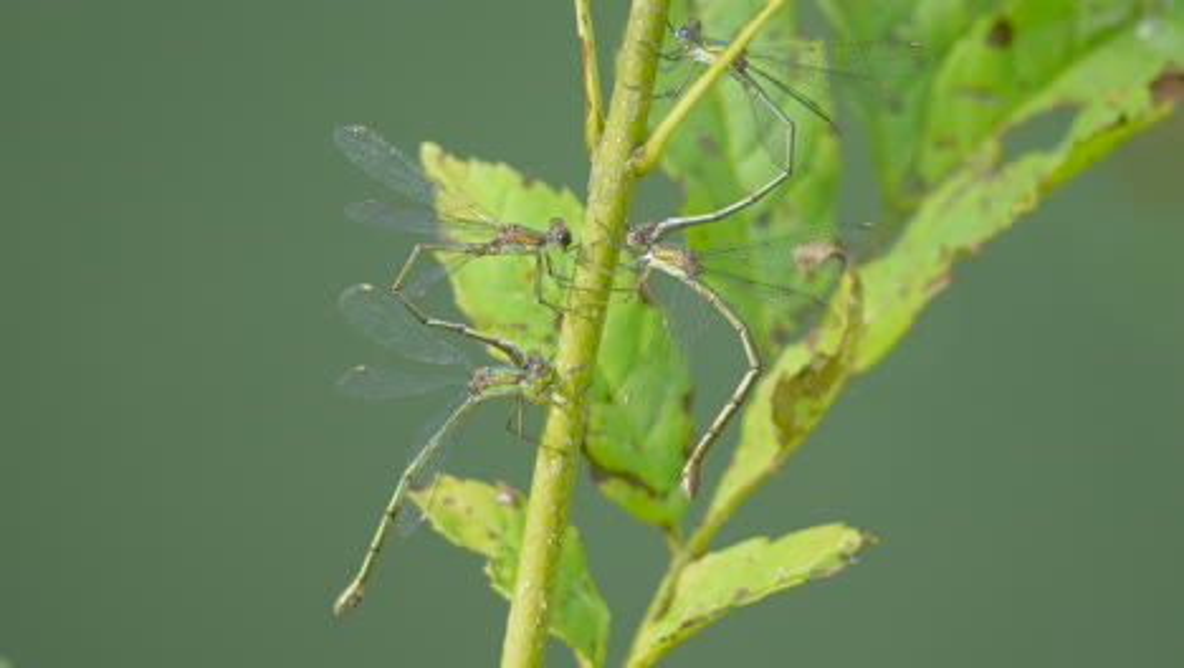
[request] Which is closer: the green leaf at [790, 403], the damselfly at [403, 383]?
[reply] The green leaf.
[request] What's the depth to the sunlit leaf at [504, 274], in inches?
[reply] 10.8 inches.
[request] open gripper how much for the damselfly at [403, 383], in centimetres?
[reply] 2.6 centimetres.
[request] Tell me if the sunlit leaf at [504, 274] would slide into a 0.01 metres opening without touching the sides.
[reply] No.
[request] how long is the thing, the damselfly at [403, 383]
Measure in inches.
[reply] 1.6 inches.
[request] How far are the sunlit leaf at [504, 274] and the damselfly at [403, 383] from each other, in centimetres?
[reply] 4.8 centimetres.
